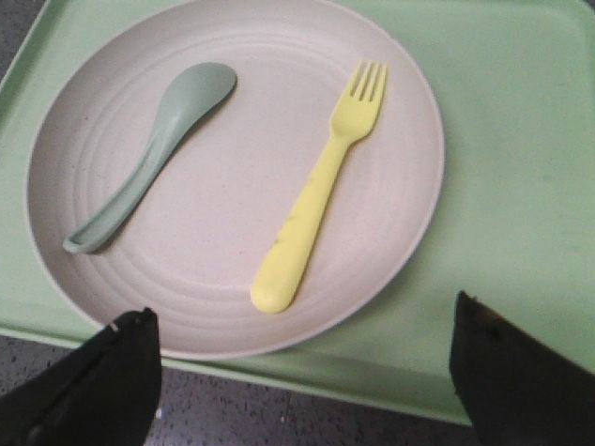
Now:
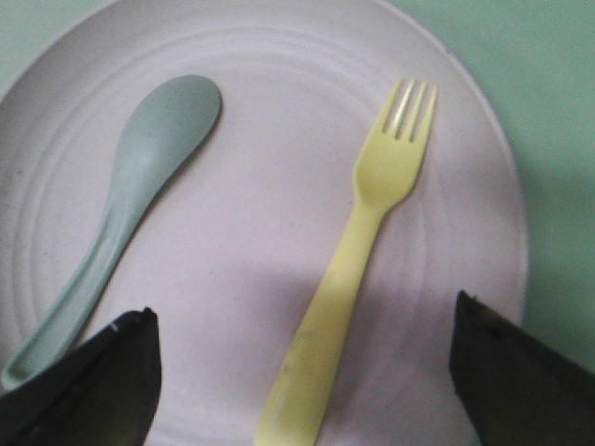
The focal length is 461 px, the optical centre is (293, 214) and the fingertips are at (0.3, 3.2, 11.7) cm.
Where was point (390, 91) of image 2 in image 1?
[355, 69]
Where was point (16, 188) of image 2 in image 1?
[83, 128]
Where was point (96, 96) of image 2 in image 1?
[145, 73]
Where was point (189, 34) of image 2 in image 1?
[215, 36]
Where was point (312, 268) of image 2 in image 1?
[297, 182]
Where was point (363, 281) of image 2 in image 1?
[334, 190]
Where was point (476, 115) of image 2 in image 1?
[415, 84]
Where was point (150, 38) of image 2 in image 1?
[187, 38]
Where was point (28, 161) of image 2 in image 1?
[93, 112]
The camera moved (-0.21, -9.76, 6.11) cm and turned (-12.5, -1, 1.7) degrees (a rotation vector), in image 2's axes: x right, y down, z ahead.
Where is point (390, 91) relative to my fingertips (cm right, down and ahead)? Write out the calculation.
In image 1: (355, 69)
Lens distortion: small
With the camera's turn undone = (355, 69) rotated by (12.5, 1, -1.7) degrees = (364, -54)
Shift in y = -54 - 91 = -145 px
Pixels from centre = -54 - 214 = -268 px
Depth = (focal length × move down - pixels from centre × move ahead) / shift = (461 × (-9.76) - (-268) × 6.11) / (-145) = (-4499.36 - (-1637.48)) / (-145) = -2861.88 / (-145) = 19.7 cm
Right of the camera = (x - centre x) × depth / focal length = (390 - 293) × 19.7 / 461 = 4.1 cm
Down from the camera = (y - centre y) × depth / focal length = (91 - 214) × 19.7 / 461 = -5.3 cm
From the fingertips = (right, down, depth) - fingertips = (4.1, -5.3, 19.7) - (0.3, 3.2, 11.7) = (3.8, -8.5, 8.0) cm
Is that point where the fingertips would close? no
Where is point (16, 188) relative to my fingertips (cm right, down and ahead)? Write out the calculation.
In image 1: (83, 128)
Lens distortion: small
With the camera's turn undone = (83, 128) rotated by (12.5, 1, -1.7) degrees = (75, 26)
Shift in y = 26 - 188 = -162 px
Pixels from centre = 26 - 214 = -188 px
Depth = (focal length × move down - pixels from centre × move ahead) / shift = (461 × (-9.76) - (-188) × 6.11) / (-162) = (-4499.36 - (-1148.68)) / (-162) = -3350.68 / (-162) = 20.7 cm
Right of the camera = (x - centre x) × depth / focal length = (16 - 293) × 20.7 / 461 = -12.4 cm
Down from the camera = (y - centre y) × depth / focal length = (188 - 214) × 20.7 / 461 = -1.2 cm
From the fingertips = (right, down, depth) - fingertips = (-12.4, -1.2, 20.7) - (0.3, 3.2, 11.7) = (-12.7, -4.4, 9.0) cm
Is that point where the fingertips would close? no
